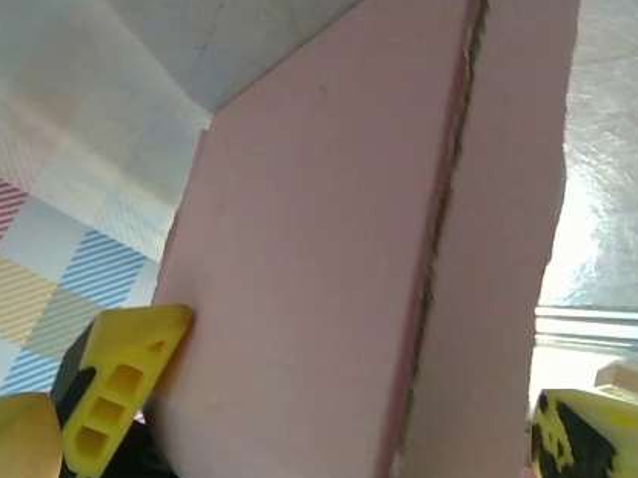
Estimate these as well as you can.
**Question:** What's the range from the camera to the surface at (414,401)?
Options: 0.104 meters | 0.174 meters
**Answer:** 0.104 meters

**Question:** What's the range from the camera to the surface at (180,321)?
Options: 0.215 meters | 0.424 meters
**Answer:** 0.215 meters

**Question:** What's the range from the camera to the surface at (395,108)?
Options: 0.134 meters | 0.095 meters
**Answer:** 0.134 meters

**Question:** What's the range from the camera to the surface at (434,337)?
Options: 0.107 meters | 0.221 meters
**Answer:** 0.107 meters

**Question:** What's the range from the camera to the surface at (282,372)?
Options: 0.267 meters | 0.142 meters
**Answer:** 0.142 meters

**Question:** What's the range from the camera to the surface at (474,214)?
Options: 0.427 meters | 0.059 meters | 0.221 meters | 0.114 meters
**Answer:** 0.114 meters

